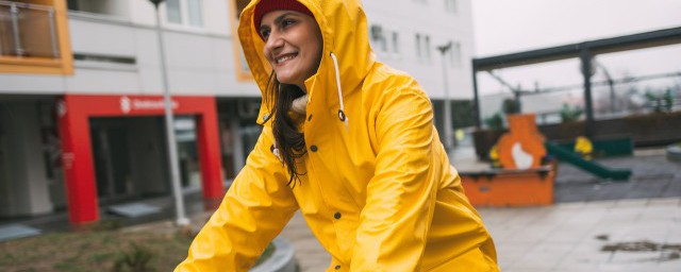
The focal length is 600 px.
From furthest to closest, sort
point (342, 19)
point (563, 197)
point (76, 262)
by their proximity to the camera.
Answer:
point (563, 197)
point (76, 262)
point (342, 19)

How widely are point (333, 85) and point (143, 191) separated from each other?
20.5 m

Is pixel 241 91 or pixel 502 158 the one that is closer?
pixel 502 158

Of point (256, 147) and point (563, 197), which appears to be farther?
point (563, 197)

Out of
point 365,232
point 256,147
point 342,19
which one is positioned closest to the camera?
point 365,232

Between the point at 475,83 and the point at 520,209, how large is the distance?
23.9 ft

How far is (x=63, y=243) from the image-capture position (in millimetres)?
7395

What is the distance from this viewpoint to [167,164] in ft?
68.1

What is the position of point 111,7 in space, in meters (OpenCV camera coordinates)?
(-6.20, -3.47, 16.17)

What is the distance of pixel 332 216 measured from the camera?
1.96 metres

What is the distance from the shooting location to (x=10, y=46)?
1302 centimetres

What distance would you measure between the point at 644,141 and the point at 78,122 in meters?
18.9

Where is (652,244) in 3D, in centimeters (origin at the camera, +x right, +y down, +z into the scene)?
(345, 120, 660)

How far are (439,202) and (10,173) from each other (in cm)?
1726

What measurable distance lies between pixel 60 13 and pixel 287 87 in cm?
1366

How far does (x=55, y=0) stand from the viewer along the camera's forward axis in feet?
45.7

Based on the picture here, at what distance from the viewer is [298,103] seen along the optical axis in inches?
77.5

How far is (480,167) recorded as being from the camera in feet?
67.9

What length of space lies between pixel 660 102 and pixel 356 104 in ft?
77.3

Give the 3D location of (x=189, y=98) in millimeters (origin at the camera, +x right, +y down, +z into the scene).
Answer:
(-4395, -1103, 17453)

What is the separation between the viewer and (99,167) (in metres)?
19.4

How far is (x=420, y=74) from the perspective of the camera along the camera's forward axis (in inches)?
1266

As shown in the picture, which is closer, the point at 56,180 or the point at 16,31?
the point at 16,31
